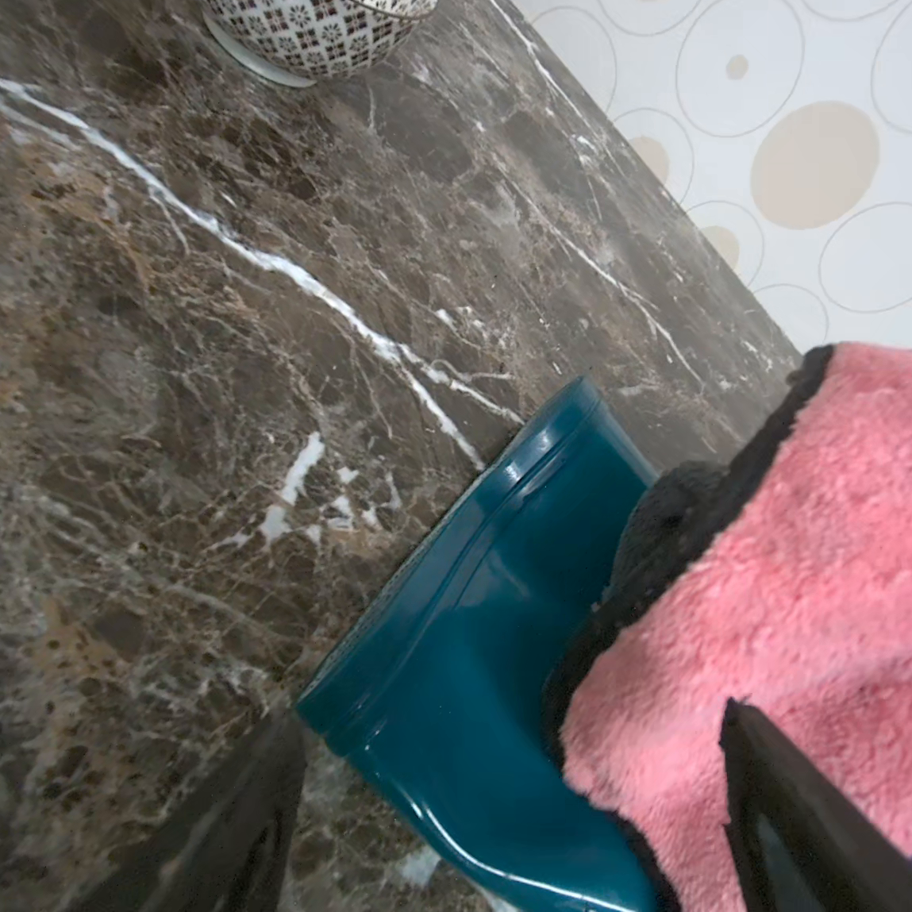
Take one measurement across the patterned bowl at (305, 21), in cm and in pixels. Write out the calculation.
Physical span ≈ 8.4 cm
Edge pixels: (206, 23), (417, 23)
Span in pixels = 417 − 206 = 211 px
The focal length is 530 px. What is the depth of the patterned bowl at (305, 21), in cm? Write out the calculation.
Depth = focal length × physical span / span in pixels = 530 × 8.4 / 211 = 21.1 cm
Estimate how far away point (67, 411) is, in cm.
14.2
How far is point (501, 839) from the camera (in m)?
0.144
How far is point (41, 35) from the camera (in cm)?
18.3
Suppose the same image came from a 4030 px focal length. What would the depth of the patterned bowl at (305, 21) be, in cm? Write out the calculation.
Depth = focal length × physical span / span in pixels = 4030 × 8.4 / 211 = 160.4 cm
